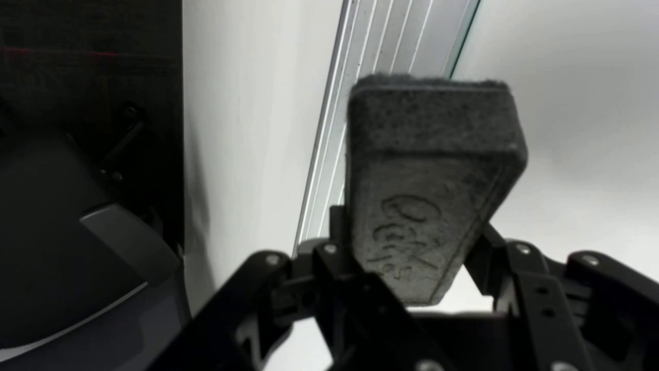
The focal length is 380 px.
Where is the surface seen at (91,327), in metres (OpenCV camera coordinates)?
(-0.670, 0.389, 1.048)

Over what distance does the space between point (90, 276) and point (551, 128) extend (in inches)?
43.70

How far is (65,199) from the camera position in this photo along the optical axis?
846 millimetres

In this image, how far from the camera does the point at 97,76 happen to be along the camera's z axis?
1.232 meters

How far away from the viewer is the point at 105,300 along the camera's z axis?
1046mm

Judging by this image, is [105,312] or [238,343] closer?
[238,343]

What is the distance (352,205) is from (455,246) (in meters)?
0.045

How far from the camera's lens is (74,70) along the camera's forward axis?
3.917 feet

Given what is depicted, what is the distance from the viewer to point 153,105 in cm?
135.5

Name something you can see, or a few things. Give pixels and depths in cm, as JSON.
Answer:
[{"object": "grooved tray", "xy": [396, 36], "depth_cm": 24.6}, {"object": "dark chair", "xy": [61, 232], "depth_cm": 88.4}, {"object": "black eraser", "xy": [432, 123], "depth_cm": 10.0}]

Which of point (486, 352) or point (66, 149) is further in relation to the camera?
point (66, 149)

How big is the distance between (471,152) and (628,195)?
129mm

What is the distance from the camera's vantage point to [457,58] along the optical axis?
25.3 centimetres

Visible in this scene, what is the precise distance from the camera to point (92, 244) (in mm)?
928

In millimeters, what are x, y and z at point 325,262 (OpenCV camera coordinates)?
(-2, 23, 115)

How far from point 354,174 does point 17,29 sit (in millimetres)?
1394

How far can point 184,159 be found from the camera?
1531 mm
